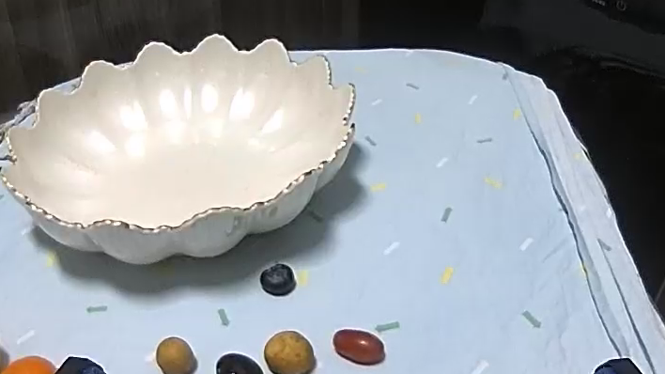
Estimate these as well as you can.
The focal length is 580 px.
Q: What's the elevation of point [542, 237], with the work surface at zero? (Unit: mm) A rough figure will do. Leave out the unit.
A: 0
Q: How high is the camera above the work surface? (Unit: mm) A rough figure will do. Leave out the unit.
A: 273
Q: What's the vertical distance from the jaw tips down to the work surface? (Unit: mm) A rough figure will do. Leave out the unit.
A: 167
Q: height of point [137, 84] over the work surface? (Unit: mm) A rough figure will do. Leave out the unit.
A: 48
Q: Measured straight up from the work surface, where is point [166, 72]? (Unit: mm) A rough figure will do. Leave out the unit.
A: 51
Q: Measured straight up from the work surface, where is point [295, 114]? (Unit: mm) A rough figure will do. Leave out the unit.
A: 27
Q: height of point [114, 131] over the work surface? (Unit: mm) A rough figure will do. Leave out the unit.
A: 23
